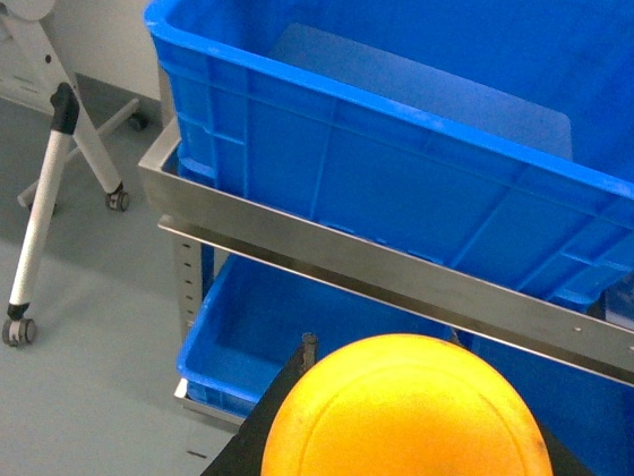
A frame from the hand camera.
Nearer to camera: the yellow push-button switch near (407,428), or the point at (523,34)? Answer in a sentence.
From the camera's viewpoint, the closer of the yellow push-button switch near (407,428) and the point at (523,34) is the yellow push-button switch near (407,428).

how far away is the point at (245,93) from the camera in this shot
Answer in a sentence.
The point at (245,93) is at a depth of 12.5 inches.

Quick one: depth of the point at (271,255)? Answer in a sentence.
The distance from the camera to the point at (271,255) is 18.6 inches.

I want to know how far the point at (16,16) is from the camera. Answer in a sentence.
Along the camera's viewing axis, the point at (16,16) is 31.8 inches out.

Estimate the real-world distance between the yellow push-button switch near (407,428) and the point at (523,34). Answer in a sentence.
From the yellow push-button switch near (407,428) to the point at (523,34) it is 22.8 inches.

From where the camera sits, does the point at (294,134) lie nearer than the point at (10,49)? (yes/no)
yes

